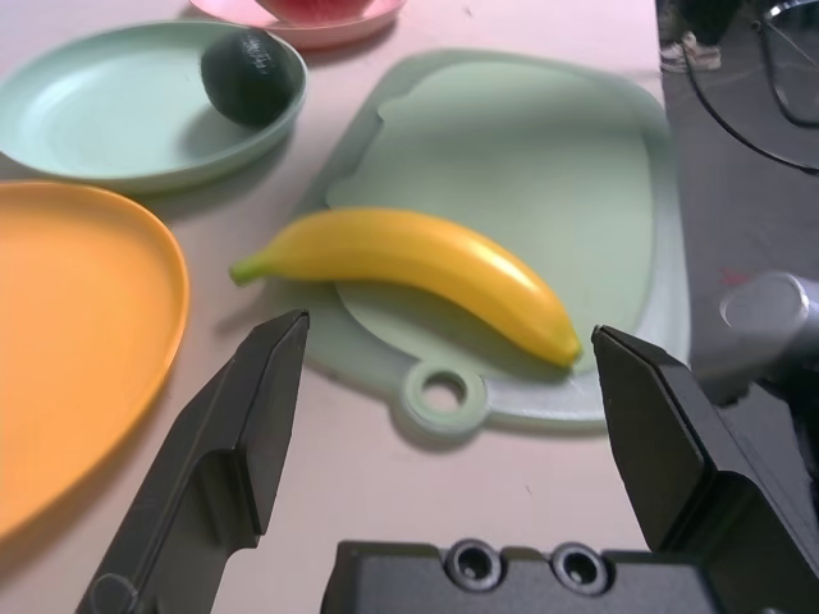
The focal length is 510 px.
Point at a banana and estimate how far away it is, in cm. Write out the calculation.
Pixel: (422, 262)
Endpoints: (277, 234), (566, 311)
Size in the image = √((566 − 277)² + (311 − 234)²) = 299 px
Physical size ≈ 12.9 cm
Depth = focal length × physical size / size in the image = 510 × 12.9 / 299 = 22.0 cm
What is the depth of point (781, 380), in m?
0.428
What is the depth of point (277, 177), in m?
0.299
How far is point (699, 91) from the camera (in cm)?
184.0
